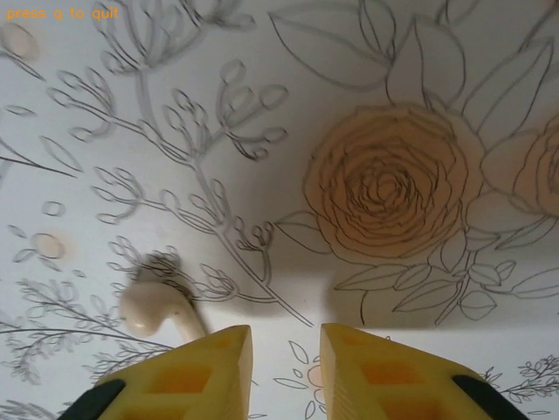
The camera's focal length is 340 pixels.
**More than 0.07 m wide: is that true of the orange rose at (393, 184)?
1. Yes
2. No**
2

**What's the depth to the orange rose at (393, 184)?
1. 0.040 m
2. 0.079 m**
2

